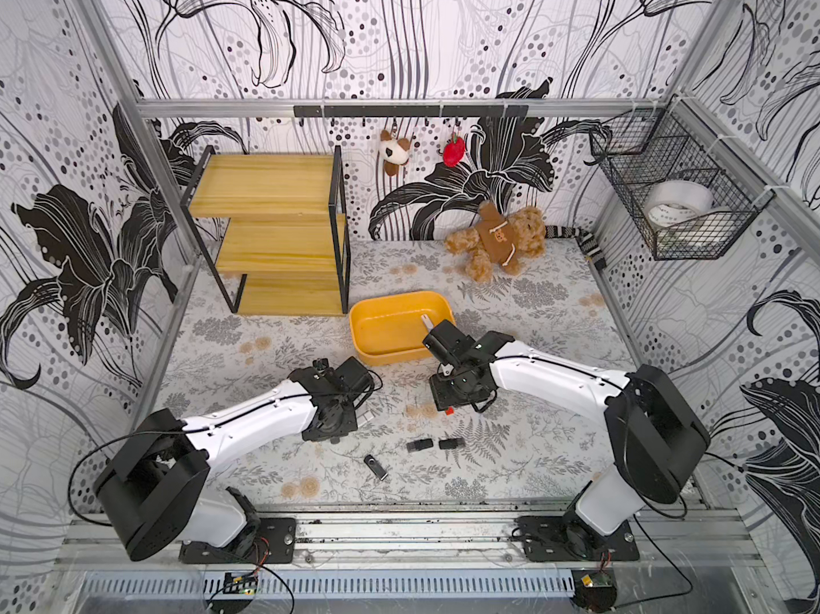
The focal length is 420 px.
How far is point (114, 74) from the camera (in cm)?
85.2
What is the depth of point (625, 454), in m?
0.47
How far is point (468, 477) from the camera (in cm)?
82.3
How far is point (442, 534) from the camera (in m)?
0.76
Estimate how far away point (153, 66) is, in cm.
87.8
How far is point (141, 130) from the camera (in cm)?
96.2
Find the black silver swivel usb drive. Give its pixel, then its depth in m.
(379, 471), 0.825 m
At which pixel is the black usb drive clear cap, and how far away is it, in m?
(414, 446), 0.860 m
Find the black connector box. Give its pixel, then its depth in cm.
(595, 588), 72.5 cm
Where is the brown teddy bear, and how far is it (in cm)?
(500, 240), 113.3 cm
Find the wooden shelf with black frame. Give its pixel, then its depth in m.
(286, 214), 0.807 m
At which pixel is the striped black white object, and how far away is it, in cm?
(587, 241), 123.1 cm
